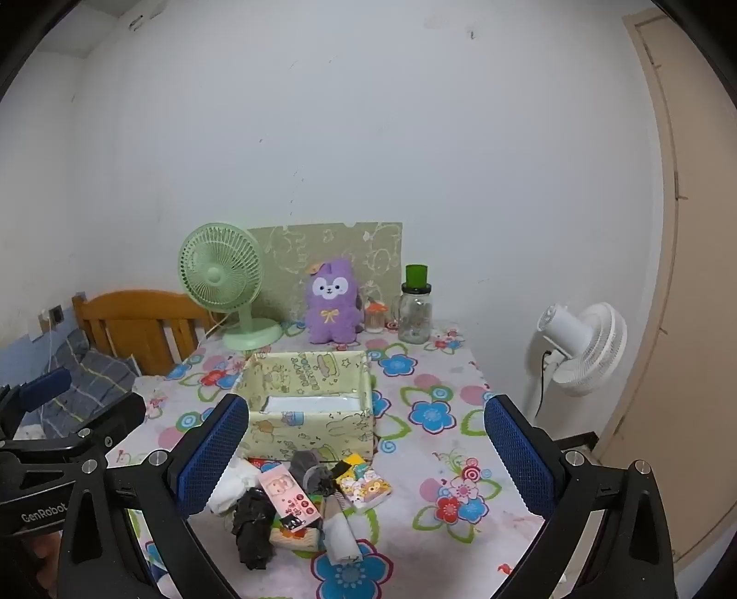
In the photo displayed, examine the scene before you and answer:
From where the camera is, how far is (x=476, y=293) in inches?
30.95

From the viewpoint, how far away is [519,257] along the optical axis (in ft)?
2.420

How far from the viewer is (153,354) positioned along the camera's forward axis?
89.3 centimetres

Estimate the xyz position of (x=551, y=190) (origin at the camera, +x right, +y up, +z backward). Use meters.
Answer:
(0.553, 0.376, -0.653)

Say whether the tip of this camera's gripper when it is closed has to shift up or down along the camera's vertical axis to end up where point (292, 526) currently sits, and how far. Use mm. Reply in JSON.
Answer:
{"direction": "down", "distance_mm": 191}

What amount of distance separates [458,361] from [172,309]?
90.4cm

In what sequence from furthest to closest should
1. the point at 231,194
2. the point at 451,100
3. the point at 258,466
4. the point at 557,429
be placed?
the point at 557,429, the point at 231,194, the point at 451,100, the point at 258,466

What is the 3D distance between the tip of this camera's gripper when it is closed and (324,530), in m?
0.243

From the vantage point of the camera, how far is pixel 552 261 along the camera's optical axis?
0.732 m

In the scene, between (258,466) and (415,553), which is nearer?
(415,553)

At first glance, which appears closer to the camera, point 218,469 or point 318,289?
point 218,469

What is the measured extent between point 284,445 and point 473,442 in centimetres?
27.6

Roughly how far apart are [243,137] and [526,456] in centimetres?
89.1

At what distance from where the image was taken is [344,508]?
288 mm

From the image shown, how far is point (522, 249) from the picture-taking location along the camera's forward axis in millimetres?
728

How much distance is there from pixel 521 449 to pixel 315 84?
868mm

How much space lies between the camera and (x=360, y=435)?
1.109 feet

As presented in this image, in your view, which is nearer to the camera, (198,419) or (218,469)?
(218,469)

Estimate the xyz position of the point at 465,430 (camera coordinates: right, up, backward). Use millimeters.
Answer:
(160, -183, -409)

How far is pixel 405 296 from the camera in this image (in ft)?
2.195

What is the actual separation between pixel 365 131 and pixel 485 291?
1.851ft

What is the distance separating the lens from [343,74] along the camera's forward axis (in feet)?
1.858

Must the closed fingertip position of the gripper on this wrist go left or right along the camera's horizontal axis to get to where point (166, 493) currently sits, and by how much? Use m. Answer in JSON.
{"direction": "left", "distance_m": 0.053}

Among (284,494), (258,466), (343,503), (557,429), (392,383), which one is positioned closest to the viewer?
(284,494)

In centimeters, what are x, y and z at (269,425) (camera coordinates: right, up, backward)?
(-12.2, -13.7, -32.3)

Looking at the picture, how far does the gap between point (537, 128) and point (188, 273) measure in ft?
3.369

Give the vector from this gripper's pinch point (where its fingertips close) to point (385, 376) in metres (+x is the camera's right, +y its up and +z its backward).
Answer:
(0.038, -0.086, -0.437)
